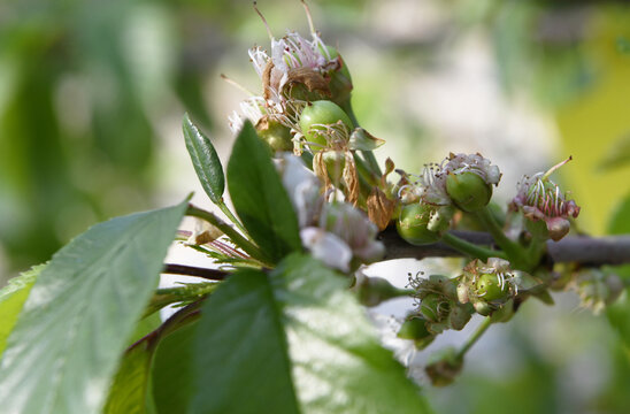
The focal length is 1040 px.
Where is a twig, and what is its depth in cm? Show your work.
Pixel: (194, 271)
Edges: (164, 267), (227, 276)
Size in the image = sqrt((227 - 164)^2 + (276 - 267)^2) = 64 px
Actual size: about 1.0 cm
Distance from the camera = focal length * actual size / size in the image = 1040 * 1.0 / 64 = 16.2 cm
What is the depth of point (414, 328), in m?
0.181
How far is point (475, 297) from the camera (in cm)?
16.9
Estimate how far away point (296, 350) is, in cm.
14.1
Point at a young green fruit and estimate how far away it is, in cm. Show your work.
Pixel: (338, 77)
Edges: (331, 46), (344, 102)
Size in the image = sqrt((344 - 331)^2 + (102 - 46)^2) = 57 px
Actual size: about 1.0 cm
Distance from the camera = focal length * actual size / size in the image = 1040 * 1.0 / 57 = 18.2 cm
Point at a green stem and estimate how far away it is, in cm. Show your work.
Pixel: (229, 232)
Edges: (189, 205), (268, 265)
Size in the image = sqrt((268 - 189)^2 + (265 - 205)^2) = 99 px
Actual size: about 1.6 cm
Distance from the camera = focal length * actual size / size in the image = 1040 * 1.6 / 99 = 16.8 cm
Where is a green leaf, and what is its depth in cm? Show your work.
Pixel: (261, 197)
Edges: (239, 133), (283, 257)
Size in the image = sqrt((283 - 239)^2 + (257 - 133)^2) = 132 px
Actual size: about 1.9 cm
Distance from the camera = focal length * actual size / size in the image = 1040 * 1.9 / 132 = 15.0 cm
